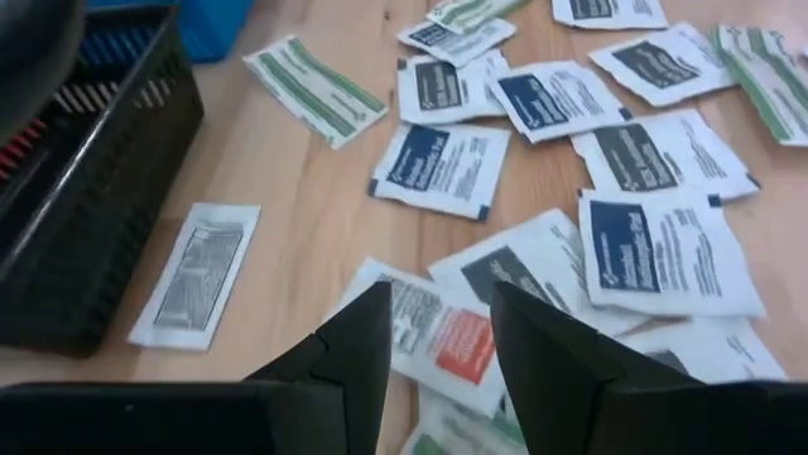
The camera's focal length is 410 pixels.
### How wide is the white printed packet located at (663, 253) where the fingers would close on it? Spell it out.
two inches

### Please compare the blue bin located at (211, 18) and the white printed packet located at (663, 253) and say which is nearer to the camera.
the white printed packet

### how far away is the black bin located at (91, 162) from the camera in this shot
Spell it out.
five inches

